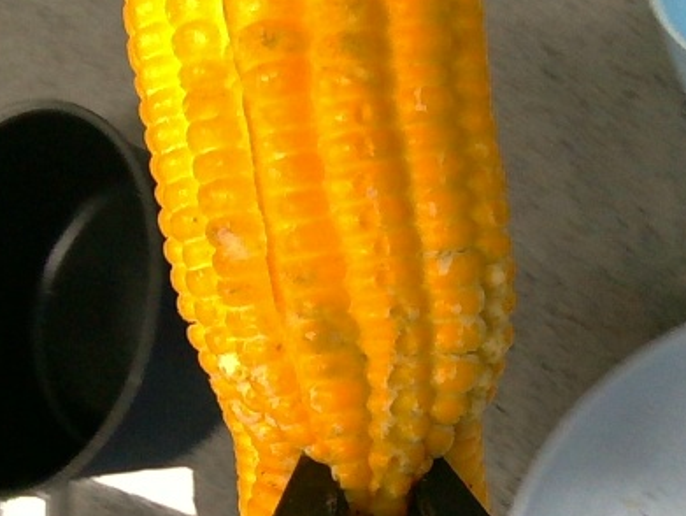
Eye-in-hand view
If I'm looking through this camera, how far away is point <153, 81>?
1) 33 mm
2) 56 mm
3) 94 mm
3
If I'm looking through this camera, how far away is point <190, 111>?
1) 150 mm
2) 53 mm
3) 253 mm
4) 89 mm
4
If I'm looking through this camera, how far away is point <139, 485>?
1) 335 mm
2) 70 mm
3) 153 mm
1
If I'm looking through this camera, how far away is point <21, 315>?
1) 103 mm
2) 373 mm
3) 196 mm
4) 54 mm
2
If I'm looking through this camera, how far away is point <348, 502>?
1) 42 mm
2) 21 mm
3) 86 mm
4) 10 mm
3
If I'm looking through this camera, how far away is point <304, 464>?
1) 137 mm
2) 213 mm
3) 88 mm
3
